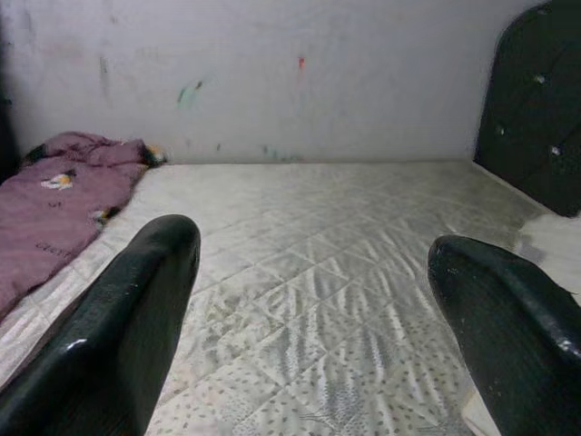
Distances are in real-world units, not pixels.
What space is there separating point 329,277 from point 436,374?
0.935ft

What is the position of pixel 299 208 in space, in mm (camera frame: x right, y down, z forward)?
(20, -25, 1084)

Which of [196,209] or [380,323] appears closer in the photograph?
[380,323]

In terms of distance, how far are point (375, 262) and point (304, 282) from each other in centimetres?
17.8

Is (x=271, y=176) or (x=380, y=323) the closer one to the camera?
(x=380, y=323)

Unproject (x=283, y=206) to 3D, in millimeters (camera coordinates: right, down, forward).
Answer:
(-25, -31, 1090)

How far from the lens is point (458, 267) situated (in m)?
0.087

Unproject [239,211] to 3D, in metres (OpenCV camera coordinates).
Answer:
(-0.153, -0.017, 1.064)

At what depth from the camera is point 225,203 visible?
1111mm

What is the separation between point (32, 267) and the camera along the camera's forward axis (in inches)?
30.69

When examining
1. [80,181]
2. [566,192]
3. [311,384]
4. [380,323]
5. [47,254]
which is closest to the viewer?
[311,384]

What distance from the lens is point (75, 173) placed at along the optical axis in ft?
3.984

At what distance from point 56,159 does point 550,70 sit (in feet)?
5.276

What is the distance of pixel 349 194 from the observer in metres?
1.176

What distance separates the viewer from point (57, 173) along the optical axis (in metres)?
1.212

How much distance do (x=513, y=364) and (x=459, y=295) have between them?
0.068ft

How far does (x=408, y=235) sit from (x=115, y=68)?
1157 millimetres

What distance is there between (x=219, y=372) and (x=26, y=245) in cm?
61.2

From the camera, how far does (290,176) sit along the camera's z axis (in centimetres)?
132.1

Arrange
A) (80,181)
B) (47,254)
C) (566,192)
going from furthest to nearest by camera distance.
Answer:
(80,181)
(566,192)
(47,254)

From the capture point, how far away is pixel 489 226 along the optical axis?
97.6 cm

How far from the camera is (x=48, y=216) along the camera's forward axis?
3.227 feet

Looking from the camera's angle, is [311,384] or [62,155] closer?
[311,384]
